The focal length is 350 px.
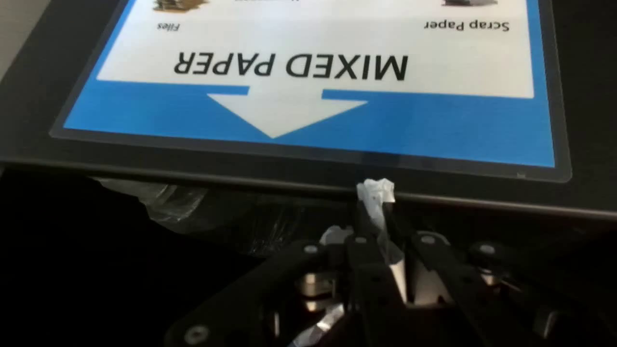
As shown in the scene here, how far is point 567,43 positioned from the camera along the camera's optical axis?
0.631 ft

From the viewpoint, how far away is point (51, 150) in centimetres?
21.9

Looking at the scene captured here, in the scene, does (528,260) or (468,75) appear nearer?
(528,260)

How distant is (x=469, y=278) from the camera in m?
0.10

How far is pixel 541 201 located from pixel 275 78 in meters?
0.15

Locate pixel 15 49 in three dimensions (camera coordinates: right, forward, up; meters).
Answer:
(-0.219, 0.264, 0.094)

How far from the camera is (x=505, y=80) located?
7.40 inches

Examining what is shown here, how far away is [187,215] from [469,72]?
30.7cm

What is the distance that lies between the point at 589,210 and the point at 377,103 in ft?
0.36

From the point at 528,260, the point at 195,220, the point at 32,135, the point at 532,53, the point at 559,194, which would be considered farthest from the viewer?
the point at 195,220

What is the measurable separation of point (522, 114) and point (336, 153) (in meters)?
0.10

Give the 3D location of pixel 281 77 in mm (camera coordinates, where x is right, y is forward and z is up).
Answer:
(-17, 213, 59)

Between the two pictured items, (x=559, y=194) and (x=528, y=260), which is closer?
(x=528, y=260)

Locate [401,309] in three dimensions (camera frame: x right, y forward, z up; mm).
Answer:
(22, 87, -33)

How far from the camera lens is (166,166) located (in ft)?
0.66

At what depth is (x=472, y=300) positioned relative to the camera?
0.294ft

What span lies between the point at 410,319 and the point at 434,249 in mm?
43

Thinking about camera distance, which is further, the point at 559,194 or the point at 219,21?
the point at 219,21

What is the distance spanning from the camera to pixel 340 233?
145mm

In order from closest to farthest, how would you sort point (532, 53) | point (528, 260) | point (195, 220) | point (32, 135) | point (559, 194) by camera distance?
point (528, 260) → point (559, 194) → point (532, 53) → point (32, 135) → point (195, 220)

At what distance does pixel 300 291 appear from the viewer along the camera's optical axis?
118mm

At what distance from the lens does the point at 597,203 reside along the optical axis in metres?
0.16
